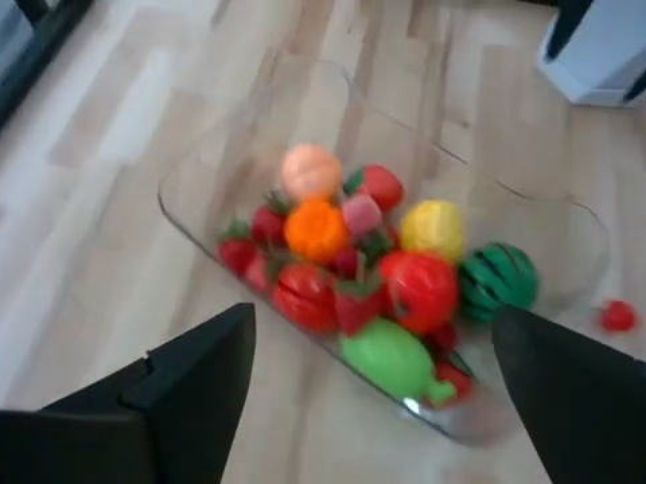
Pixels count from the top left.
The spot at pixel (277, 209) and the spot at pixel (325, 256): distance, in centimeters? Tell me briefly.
Estimated: 5.6 cm.
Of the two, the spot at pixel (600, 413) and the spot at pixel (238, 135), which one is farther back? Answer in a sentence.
I'd go with the spot at pixel (238, 135).
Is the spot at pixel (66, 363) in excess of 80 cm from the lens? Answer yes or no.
No.
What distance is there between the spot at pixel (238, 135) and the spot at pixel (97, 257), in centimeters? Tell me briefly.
Estimated: 16.8 cm.
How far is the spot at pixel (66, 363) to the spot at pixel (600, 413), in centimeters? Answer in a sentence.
They're about 36.3 cm apart.
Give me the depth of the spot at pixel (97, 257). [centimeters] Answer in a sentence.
That's 37.1 cm.
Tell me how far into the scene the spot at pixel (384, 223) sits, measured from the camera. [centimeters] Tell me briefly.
Estimated at 34.4 cm.
